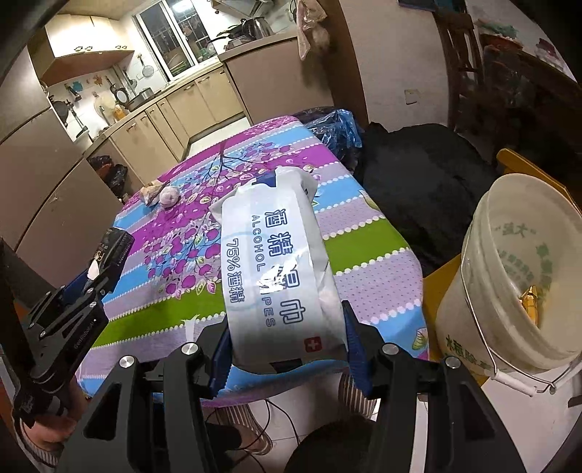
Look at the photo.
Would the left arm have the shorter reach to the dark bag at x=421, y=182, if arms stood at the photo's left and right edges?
no
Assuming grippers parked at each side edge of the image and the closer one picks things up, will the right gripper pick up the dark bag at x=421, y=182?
yes
